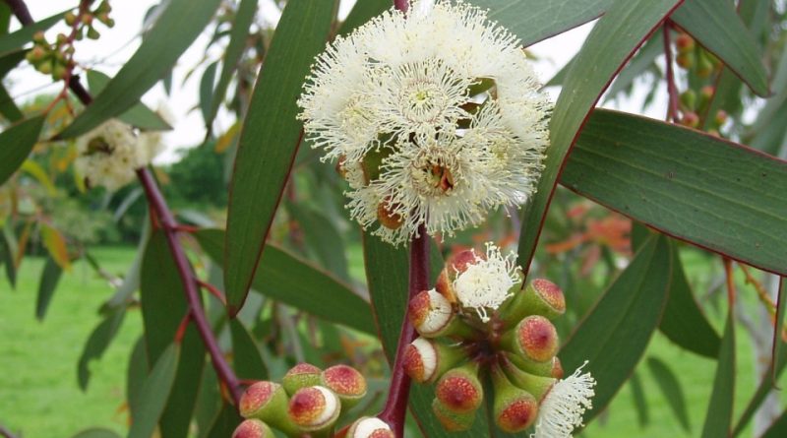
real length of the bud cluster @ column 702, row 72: 31 mm
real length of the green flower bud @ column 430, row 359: 10 mm
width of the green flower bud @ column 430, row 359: 7 mm
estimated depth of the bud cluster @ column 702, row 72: 393 mm
